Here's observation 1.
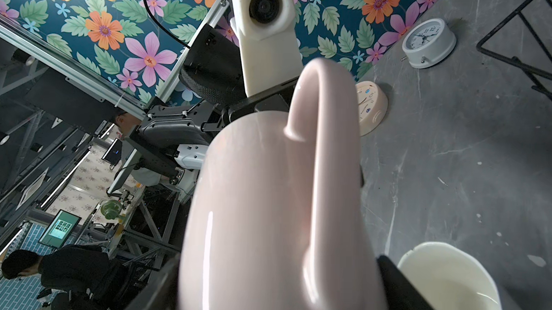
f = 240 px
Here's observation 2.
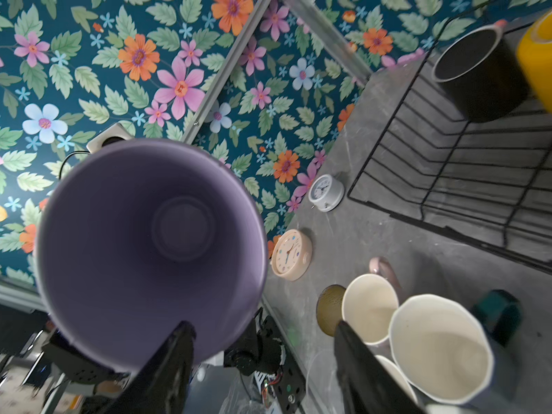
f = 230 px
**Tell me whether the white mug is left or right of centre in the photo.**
right

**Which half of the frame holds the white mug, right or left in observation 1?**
right

